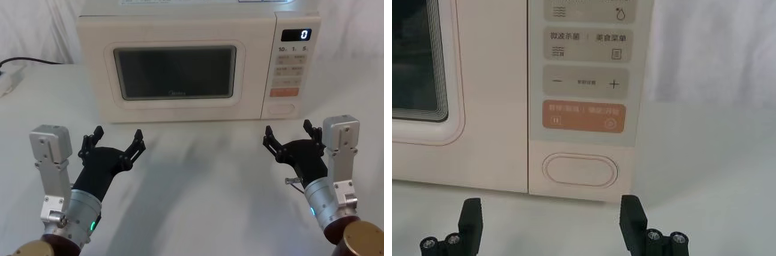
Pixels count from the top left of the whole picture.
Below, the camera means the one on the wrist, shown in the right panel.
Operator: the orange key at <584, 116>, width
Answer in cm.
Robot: 2.1 cm
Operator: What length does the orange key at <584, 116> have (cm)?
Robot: 5.8 cm
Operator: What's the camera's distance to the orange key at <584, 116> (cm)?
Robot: 25.2 cm
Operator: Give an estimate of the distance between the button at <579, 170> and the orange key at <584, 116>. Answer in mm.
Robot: 46 mm
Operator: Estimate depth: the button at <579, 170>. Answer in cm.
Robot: 27.0 cm
